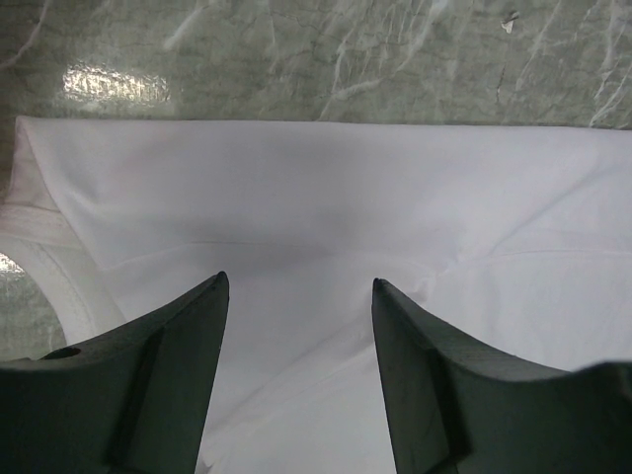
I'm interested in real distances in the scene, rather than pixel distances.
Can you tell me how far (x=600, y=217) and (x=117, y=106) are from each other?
0.343m

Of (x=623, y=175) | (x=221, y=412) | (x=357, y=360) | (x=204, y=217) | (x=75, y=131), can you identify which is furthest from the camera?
(x=623, y=175)

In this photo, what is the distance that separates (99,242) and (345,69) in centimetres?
15.0

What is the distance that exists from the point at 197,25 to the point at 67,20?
0.168 feet

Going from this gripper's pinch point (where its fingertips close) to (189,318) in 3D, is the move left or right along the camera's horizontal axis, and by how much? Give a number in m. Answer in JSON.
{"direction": "left", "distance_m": 0.028}

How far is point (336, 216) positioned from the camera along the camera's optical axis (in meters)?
0.221

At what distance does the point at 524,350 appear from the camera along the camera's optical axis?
1.024ft

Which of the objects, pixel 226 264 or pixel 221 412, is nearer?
pixel 226 264

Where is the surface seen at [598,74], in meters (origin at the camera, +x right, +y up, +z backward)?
(0.197, 0.114, -0.265)

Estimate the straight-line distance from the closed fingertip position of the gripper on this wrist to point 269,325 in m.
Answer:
0.083

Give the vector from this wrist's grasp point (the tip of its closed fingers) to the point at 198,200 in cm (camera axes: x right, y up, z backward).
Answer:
(-5.2, 3.7, -4.3)

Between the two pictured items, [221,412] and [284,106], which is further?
[221,412]

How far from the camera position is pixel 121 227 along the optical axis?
7.19 inches

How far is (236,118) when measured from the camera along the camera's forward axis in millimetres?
189

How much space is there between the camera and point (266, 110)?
19.3 centimetres

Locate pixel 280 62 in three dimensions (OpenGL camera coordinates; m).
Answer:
(-0.017, 0.087, -0.190)

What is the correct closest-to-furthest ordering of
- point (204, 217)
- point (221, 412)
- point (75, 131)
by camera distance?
1. point (75, 131)
2. point (204, 217)
3. point (221, 412)

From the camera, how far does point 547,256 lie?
29.2cm

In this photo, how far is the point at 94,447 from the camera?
2.58 inches

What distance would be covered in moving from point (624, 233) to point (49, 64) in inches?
16.01

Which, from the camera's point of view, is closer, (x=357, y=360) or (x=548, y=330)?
(x=357, y=360)

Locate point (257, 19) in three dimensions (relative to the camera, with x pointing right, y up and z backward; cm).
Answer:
(-2.7, 10.4, -18.1)

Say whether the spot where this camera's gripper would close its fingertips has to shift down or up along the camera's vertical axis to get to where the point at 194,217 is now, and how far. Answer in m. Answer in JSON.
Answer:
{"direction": "up", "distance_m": 0.029}

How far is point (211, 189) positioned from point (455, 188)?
150 mm

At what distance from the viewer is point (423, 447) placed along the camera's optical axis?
8.0 cm

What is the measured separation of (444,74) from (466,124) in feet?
0.112

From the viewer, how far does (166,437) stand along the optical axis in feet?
0.298
